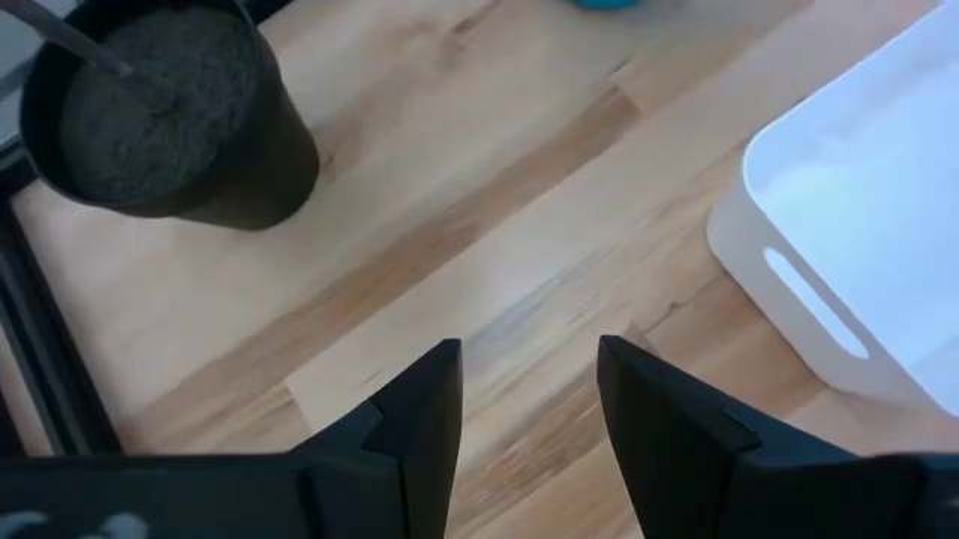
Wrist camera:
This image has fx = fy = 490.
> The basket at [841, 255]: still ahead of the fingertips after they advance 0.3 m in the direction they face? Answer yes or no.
no
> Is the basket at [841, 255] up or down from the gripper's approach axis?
down
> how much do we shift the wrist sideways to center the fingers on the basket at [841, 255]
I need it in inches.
right: 7.7
